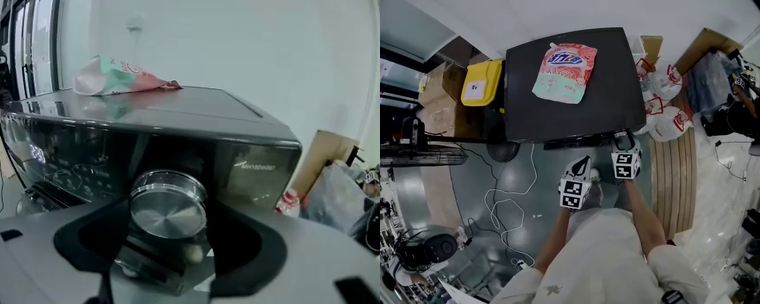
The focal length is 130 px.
Prompt: Between the surface at (109, 147) and the surface at (138, 180), what's the distance, in cm?
Response: 3.6 cm.

Prompt: Tell me how far it is between the surface at (80, 93) and the surface at (148, 43). Answer in cm.
Response: 66.9 cm.

Prompt: Distance to the surface at (80, 93) exceeds distance to the surface at (115, 175) by how much, in cm?
Response: 11.4 cm.

